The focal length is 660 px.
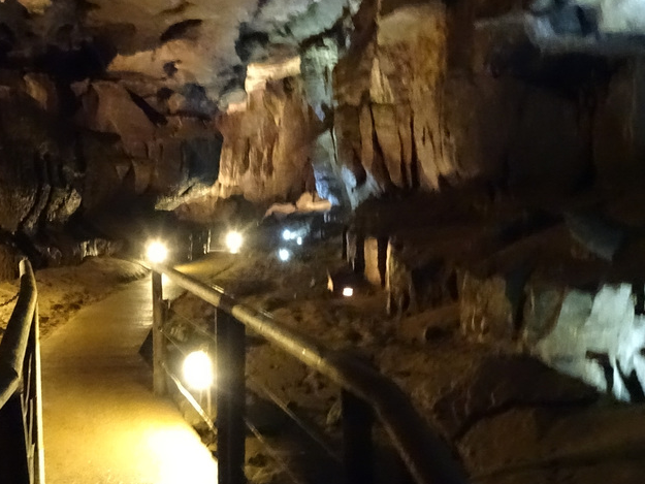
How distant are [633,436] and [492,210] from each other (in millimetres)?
4322

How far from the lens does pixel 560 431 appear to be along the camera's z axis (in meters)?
5.45

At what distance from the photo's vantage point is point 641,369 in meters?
6.23

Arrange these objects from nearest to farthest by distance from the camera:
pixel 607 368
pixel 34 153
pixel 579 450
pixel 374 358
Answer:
pixel 579 450 → pixel 607 368 → pixel 374 358 → pixel 34 153

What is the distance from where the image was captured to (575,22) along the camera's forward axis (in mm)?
8274

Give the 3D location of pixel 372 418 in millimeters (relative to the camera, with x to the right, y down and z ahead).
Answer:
(140, 515, 1973)

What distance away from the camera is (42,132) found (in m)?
15.0

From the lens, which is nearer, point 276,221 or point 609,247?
point 609,247

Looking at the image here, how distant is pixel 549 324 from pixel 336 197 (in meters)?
14.1

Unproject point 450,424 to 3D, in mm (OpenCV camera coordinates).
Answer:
(1113, 1615, 6068)

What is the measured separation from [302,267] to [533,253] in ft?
21.5

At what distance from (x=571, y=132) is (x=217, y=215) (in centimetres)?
1674

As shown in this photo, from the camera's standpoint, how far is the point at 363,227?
36.8ft

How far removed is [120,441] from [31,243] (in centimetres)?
1174

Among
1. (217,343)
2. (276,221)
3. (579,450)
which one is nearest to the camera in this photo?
(217,343)

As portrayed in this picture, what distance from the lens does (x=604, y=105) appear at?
28.0 feet

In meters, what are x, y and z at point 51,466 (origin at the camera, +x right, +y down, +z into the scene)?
(-1.63, 1.35, 3.83)

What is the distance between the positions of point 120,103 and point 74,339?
34.7 ft

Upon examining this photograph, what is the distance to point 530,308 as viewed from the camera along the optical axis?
6.92 metres

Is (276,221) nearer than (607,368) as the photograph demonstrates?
No

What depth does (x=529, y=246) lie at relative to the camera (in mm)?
7618

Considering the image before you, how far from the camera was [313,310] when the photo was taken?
381 inches
